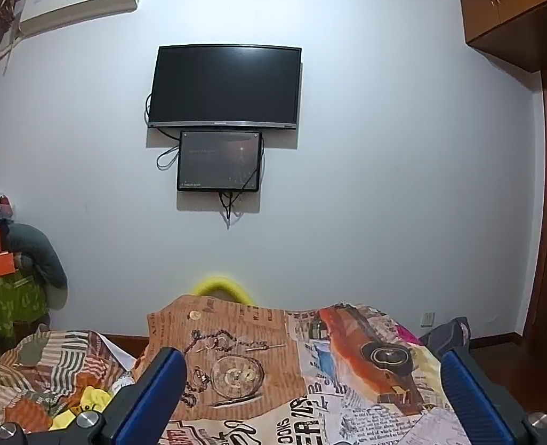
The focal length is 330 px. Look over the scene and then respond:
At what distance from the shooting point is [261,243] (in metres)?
1.623

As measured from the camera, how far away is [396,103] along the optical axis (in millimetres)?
1614

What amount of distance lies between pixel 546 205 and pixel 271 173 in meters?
1.804

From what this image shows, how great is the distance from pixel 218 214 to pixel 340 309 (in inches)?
32.29

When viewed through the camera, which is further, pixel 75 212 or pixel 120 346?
pixel 75 212

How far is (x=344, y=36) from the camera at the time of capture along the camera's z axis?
1564mm

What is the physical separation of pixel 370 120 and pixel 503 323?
1668 mm

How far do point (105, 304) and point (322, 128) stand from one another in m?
1.460

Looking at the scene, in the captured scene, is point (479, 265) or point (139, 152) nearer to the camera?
point (139, 152)

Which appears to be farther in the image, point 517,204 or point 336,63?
point 517,204

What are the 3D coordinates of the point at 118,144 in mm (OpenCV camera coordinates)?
(-802, -411, 1522)

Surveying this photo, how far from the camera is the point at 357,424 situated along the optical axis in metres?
0.452

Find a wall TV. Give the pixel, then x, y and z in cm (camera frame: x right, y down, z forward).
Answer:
[225, 87], at (-24.0, -64.8, 147.7)

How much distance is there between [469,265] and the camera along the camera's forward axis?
1737 mm

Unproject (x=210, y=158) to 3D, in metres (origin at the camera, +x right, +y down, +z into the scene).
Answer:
(-0.295, -0.299, 1.500)

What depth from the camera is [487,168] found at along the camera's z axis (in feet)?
5.540

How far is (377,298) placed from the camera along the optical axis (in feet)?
5.589

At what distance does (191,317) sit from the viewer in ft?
2.697
